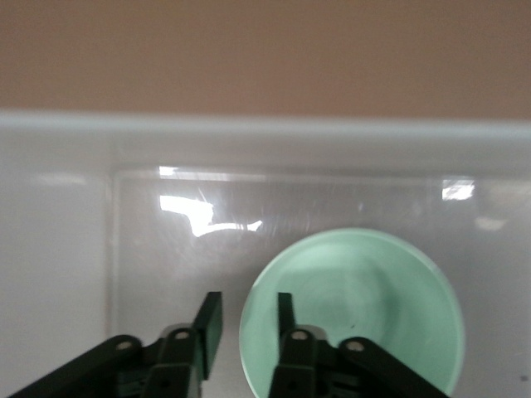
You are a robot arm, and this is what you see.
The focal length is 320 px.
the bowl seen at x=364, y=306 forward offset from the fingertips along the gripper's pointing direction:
5.8 cm
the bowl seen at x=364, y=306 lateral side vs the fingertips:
right
